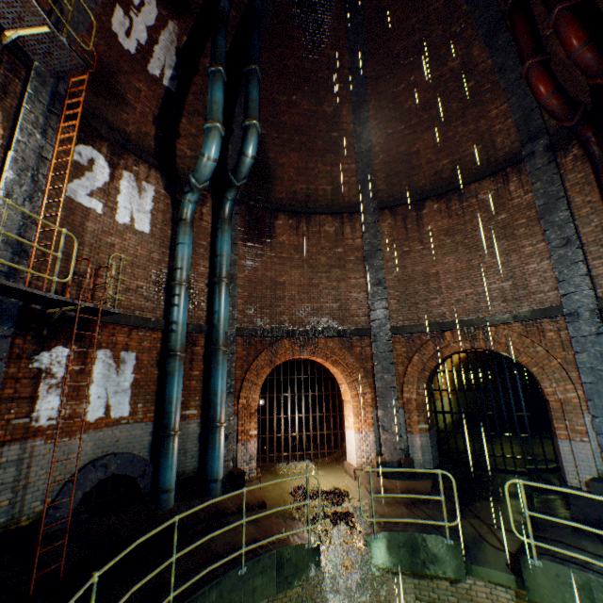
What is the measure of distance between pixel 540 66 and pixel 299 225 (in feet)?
26.0

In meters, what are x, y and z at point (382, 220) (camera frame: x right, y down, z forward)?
(3.17, -3.17, 11.88)

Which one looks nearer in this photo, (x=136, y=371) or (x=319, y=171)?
(x=136, y=371)

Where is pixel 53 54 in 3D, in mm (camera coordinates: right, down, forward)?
(-5163, -5143, 6270)

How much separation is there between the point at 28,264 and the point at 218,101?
6250 millimetres

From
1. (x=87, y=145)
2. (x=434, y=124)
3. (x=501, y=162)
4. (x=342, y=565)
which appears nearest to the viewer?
(x=342, y=565)

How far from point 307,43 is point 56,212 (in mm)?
10746

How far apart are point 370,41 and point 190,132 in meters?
7.57

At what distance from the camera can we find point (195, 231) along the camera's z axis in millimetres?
9992

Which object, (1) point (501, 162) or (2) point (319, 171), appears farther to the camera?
(2) point (319, 171)

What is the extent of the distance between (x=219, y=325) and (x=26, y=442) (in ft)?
15.7

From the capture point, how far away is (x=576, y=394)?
7.68 m

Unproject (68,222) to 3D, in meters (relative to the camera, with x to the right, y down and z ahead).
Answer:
(-5.37, -1.81, 6.94)

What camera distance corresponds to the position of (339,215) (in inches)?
481

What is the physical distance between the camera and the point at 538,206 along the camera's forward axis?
8836 millimetres

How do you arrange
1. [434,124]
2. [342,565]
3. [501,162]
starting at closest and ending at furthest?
[342,565] → [501,162] → [434,124]

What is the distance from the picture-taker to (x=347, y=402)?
10844 millimetres

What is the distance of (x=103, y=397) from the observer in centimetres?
711

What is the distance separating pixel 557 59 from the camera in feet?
28.6

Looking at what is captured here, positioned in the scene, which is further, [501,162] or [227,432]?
[501,162]

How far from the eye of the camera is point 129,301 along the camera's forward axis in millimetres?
8016

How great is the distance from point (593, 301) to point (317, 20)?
1287cm

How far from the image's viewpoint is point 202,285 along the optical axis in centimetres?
974
